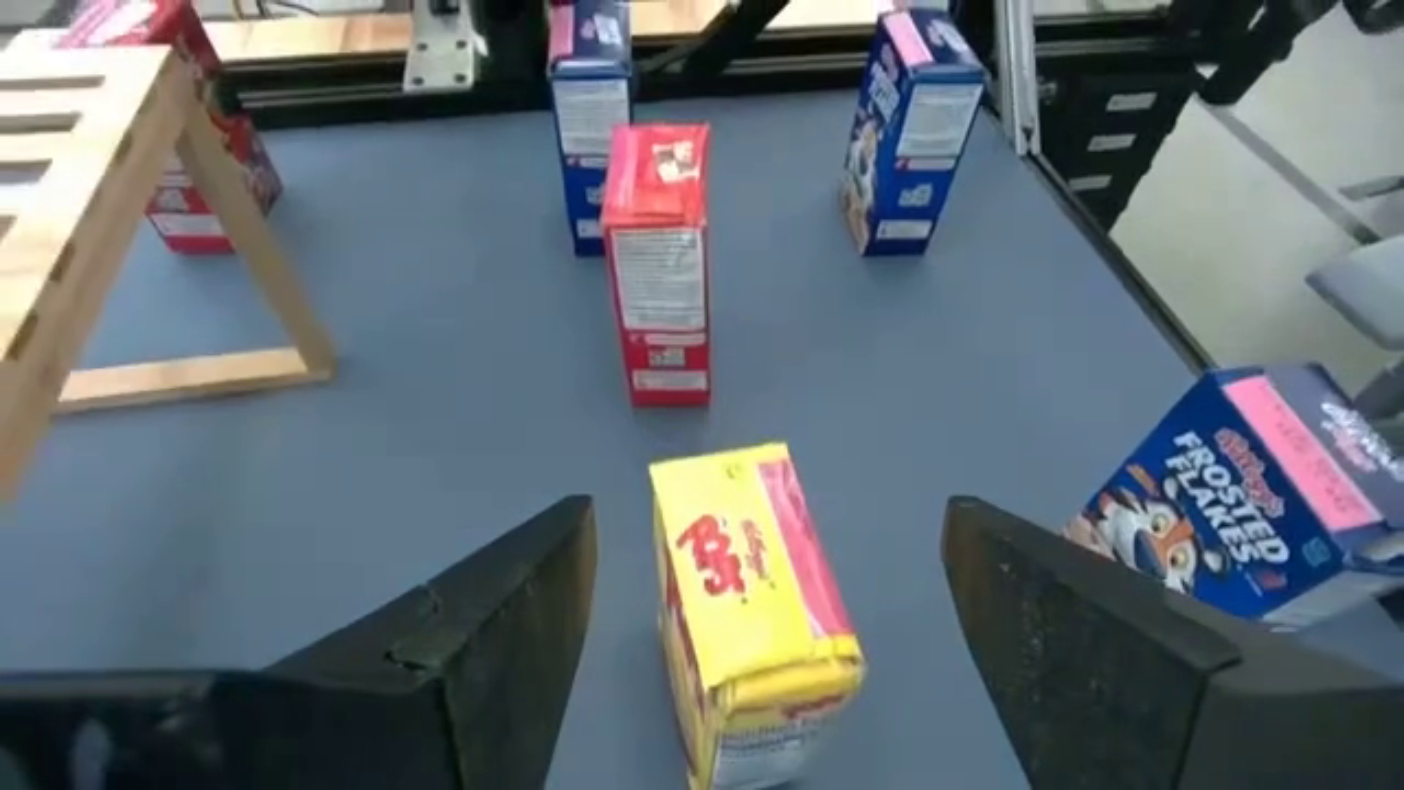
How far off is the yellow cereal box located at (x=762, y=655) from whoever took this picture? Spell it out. One hundred sixty-nine millimetres
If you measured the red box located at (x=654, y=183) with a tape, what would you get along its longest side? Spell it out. One hundred thirty-two millimetres
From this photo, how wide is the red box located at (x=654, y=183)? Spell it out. Forty millimetres
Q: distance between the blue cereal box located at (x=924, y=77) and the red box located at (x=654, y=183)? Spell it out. One hundred sixty-eight millimetres
